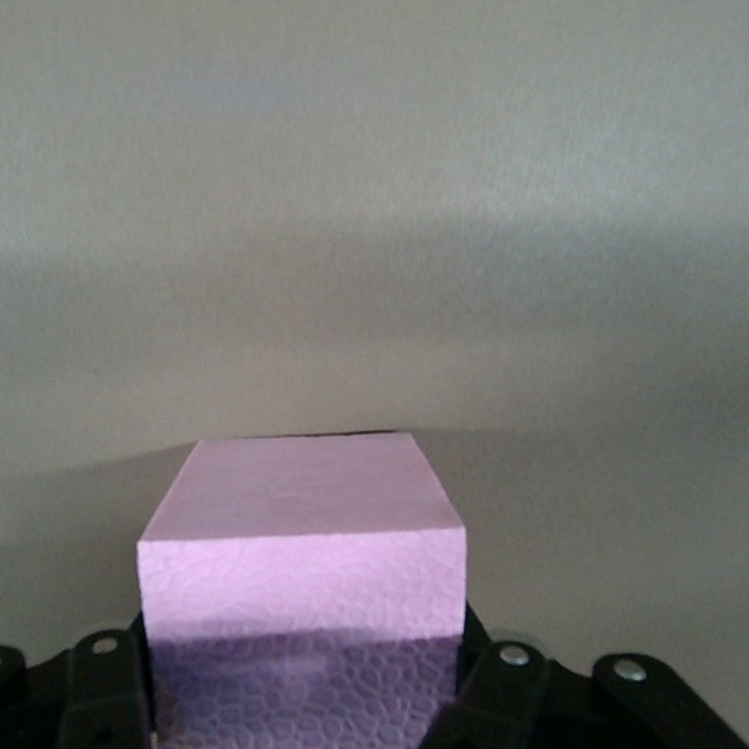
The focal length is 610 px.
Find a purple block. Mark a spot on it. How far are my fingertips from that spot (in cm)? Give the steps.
Where the fingertips would meet: pixel (314, 609), depth ≈ 16.4 cm
Purple block: pixel (304, 560), depth ≈ 10.9 cm
Ahead = object depth - fingertip depth = 10.9 - 16.4 = -5.5 cm
Right of the fingertips ≈ 0.2 cm
Down from the fingertips ≈ -3.0 cm
Total distance = √(ahead² + right² + down²) = √((-5.5)² + 0.2² + (-3.0)²) = 6.3 cm
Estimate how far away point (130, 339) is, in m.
0.155
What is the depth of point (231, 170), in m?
0.153
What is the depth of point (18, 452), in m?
0.154
